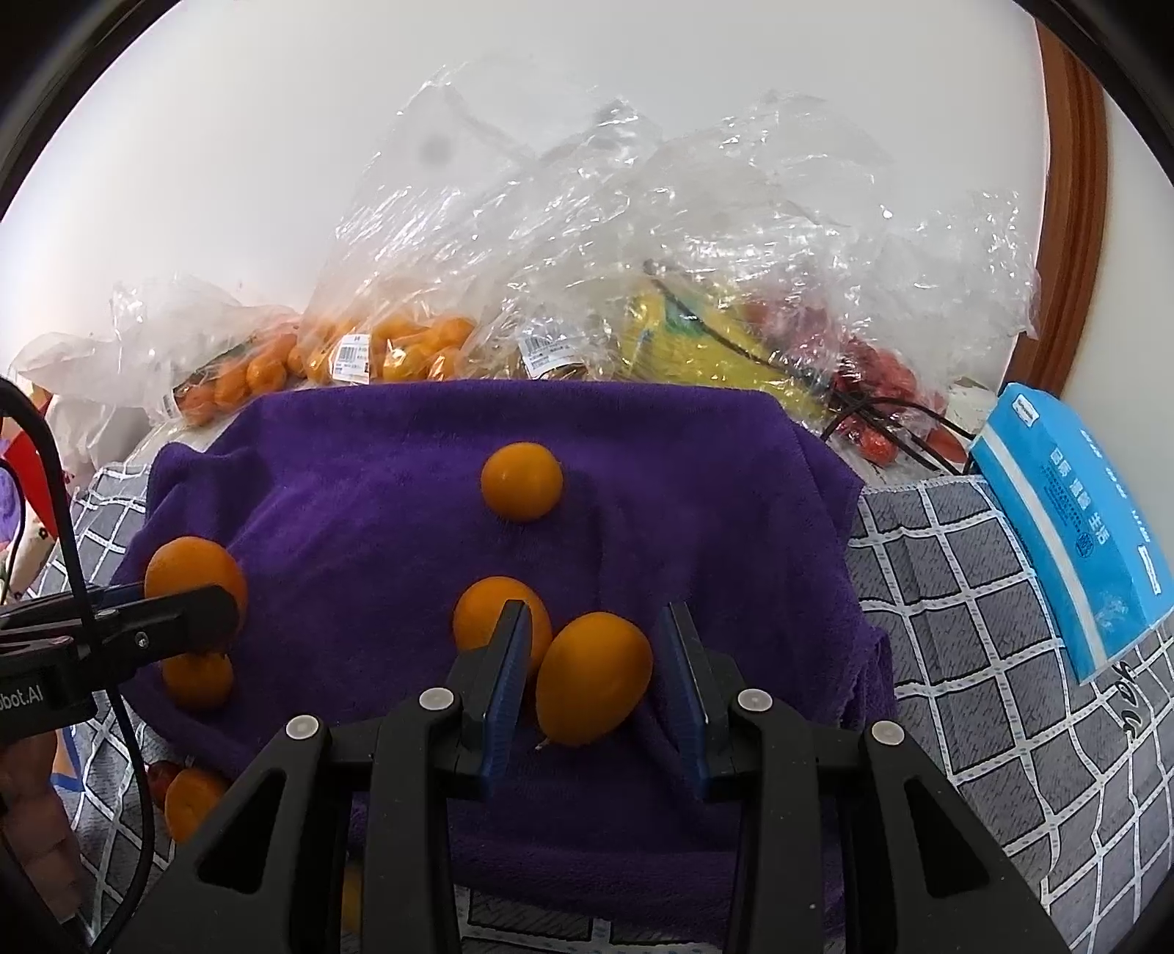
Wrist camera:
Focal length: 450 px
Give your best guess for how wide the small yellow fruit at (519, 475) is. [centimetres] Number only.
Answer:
3.5
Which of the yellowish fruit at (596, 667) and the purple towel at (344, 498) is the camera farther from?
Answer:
purple towel
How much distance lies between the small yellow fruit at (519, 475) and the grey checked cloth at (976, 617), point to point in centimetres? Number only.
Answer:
21.3
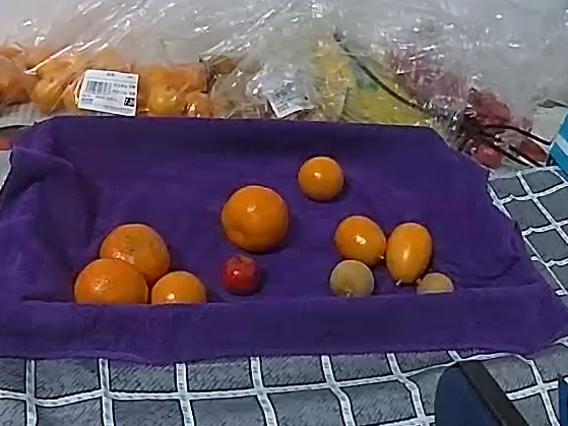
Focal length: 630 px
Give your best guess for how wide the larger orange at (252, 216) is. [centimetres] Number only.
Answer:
4.5
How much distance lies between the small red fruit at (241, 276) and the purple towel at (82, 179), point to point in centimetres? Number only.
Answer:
14.3
